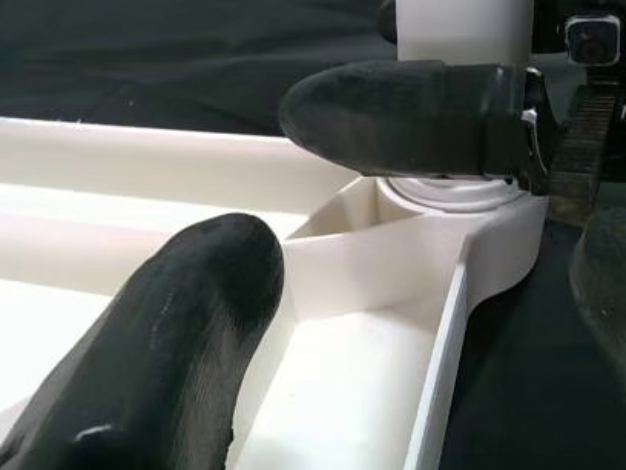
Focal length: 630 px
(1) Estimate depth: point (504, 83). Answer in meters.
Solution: About 0.121 meters.
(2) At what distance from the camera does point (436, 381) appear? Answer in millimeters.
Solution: Roughly 136 millimeters from the viewpoint.
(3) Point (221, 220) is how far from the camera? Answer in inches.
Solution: Roughly 3.9 inches from the viewpoint.
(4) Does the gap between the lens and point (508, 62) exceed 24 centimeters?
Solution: No.
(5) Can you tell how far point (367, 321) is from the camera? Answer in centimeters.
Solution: 18.6 centimeters.
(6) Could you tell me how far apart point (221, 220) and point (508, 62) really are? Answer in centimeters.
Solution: About 7.8 centimeters.
